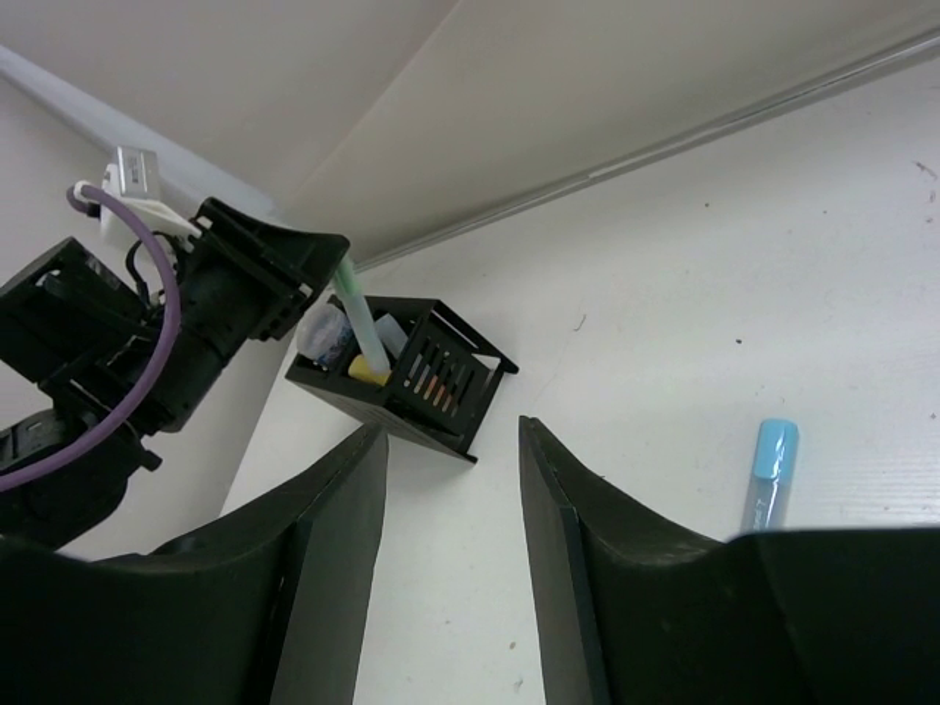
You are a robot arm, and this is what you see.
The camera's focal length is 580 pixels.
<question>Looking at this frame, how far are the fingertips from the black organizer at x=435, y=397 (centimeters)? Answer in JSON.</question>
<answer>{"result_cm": 38.5}</answer>
